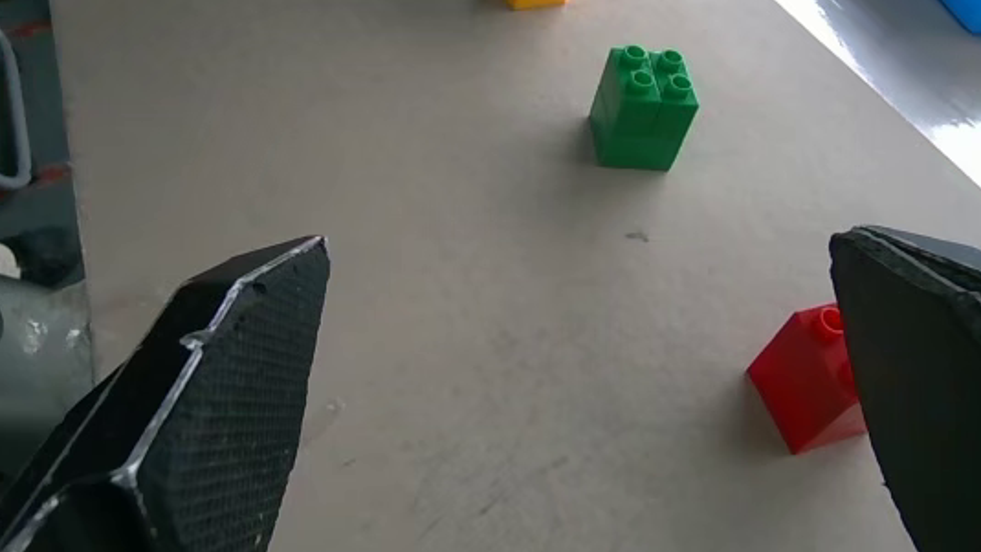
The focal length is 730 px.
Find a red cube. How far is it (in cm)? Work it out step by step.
Position in the image: (807, 378)
Endpoints: (787, 319), (819, 447)
Span in the image = sqrt((819 - 787)**2 + (447 - 319)**2) = 132 px
True span ~ 3.9 cm
Depth = focal length * true span / span in the image = 730 * 3.9 / 132 = 21.6 cm
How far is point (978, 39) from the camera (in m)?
0.427
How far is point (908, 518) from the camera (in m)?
0.079
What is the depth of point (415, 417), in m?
0.208
